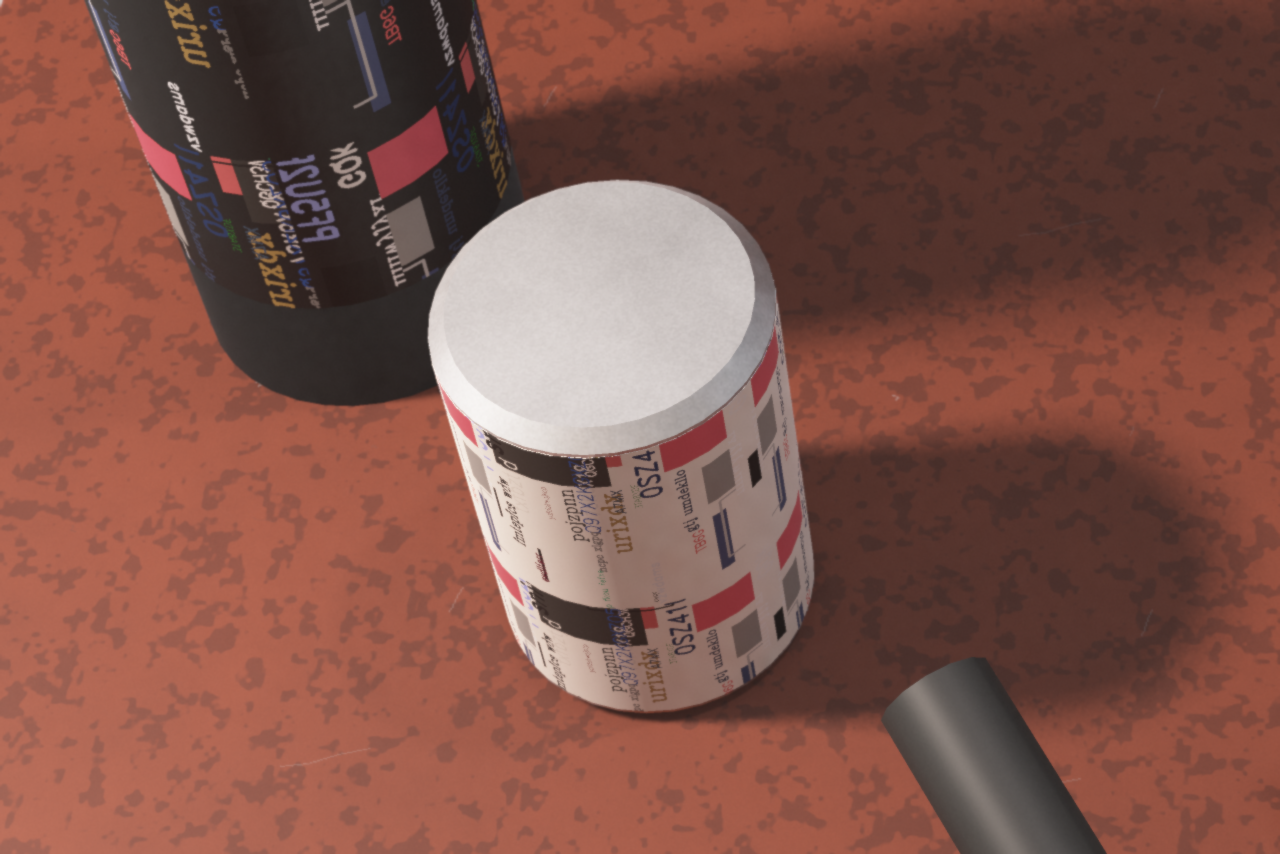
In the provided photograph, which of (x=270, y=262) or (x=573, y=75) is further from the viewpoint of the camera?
(x=573, y=75)

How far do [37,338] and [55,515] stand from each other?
0.195ft

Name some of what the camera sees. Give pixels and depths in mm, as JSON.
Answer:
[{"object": "can", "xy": [629, 441], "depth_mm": 591}]

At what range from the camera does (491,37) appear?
0.815 m

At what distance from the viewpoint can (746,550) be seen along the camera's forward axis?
636mm

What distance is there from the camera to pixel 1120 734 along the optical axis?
2.160ft

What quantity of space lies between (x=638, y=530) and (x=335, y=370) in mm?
145

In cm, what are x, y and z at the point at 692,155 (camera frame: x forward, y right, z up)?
(77.9, 1.4, 7.3)

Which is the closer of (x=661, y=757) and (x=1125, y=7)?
(x=661, y=757)

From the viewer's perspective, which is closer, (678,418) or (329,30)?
(678,418)

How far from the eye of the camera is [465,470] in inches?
25.07

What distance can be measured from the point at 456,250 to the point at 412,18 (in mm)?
76

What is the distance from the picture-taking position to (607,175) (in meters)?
0.779

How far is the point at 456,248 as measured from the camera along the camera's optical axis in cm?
71.4

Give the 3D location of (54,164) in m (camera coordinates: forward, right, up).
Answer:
(0.807, -0.162, 0.073)

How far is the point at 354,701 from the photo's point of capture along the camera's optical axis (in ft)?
2.263

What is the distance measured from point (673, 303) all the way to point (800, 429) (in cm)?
12.1

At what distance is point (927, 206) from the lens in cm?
75.8
